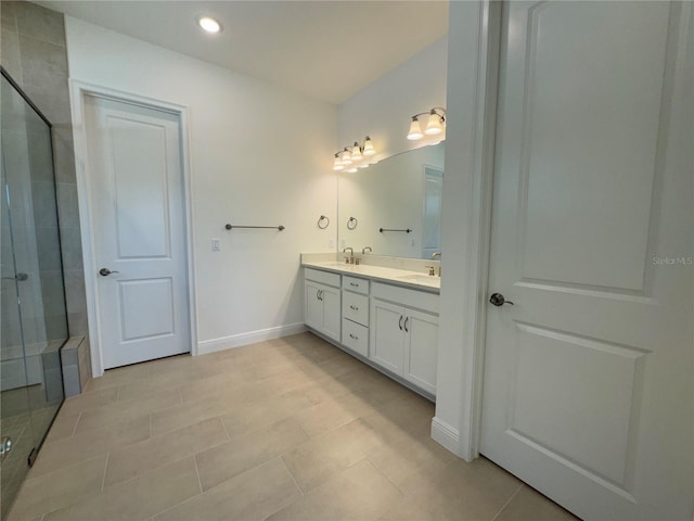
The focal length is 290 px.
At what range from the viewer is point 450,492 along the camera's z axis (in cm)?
133

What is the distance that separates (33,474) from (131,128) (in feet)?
7.84

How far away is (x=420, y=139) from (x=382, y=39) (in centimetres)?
81

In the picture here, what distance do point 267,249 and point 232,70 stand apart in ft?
5.70

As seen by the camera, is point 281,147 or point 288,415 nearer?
point 288,415

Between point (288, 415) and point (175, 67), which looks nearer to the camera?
point (288, 415)

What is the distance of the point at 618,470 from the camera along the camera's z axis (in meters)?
1.10

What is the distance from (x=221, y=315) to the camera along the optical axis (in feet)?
9.46

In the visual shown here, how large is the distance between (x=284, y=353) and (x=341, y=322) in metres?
0.65

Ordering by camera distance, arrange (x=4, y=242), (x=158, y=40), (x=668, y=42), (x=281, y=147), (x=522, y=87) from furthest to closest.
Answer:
1. (x=281, y=147)
2. (x=158, y=40)
3. (x=4, y=242)
4. (x=522, y=87)
5. (x=668, y=42)

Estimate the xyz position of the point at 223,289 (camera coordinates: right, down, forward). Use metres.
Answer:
(-1.22, 0.28, 2.88)

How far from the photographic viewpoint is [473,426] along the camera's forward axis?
4.99 feet

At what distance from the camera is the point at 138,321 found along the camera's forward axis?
2572mm

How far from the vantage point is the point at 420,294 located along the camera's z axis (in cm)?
193

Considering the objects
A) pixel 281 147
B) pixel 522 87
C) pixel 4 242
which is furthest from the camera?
pixel 281 147

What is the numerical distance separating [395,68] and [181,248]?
2.59 metres

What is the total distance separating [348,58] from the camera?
8.32 feet

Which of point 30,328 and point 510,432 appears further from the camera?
point 30,328

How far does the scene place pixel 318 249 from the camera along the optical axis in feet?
11.5

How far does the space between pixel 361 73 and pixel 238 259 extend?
2180 millimetres

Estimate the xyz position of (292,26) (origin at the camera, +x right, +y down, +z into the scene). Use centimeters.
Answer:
(-41, -173, 215)

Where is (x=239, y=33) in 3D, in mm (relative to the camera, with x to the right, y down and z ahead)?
(-827, -1741, 2230)

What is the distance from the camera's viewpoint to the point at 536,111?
1253 mm
